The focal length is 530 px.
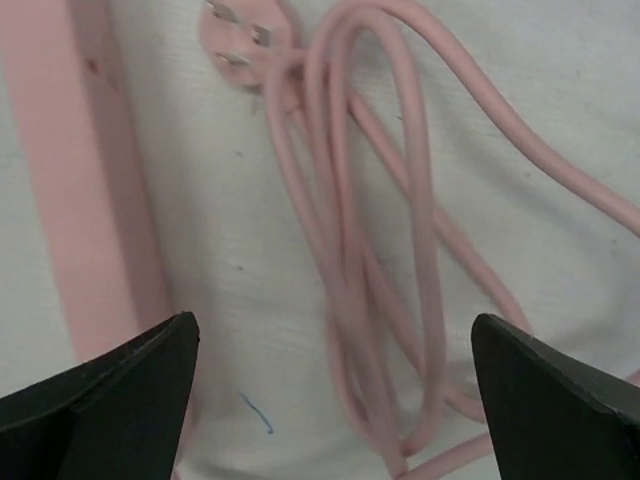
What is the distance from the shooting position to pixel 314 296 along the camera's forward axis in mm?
227

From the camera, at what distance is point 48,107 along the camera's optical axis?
0.184m

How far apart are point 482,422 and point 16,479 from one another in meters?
0.197

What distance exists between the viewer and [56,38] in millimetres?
182

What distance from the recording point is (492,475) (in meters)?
0.227

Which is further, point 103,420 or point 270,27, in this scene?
point 270,27

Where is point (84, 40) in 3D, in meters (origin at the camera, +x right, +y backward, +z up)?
(-0.084, -0.192, 0.071)

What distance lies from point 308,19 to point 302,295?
0.113 metres

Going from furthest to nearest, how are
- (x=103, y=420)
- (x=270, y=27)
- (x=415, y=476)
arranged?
1. (x=415, y=476)
2. (x=270, y=27)
3. (x=103, y=420)

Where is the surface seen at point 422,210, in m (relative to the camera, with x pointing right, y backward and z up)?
(0.042, -0.215, 0.012)

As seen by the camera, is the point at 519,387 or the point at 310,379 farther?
the point at 310,379

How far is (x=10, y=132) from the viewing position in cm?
23.5

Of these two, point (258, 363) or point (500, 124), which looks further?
point (258, 363)

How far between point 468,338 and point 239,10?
0.530ft

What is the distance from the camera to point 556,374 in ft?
0.314

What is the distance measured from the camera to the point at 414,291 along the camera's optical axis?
0.726 ft

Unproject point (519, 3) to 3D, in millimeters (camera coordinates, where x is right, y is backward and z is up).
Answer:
(77, -203, 91)

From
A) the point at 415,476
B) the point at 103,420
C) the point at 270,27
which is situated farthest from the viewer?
the point at 415,476

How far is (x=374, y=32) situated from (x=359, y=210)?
7.0cm

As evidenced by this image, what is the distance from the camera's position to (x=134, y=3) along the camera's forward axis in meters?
0.221

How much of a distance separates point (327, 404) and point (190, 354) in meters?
0.106

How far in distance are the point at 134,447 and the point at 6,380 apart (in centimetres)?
18.7

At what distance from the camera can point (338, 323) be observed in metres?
0.227
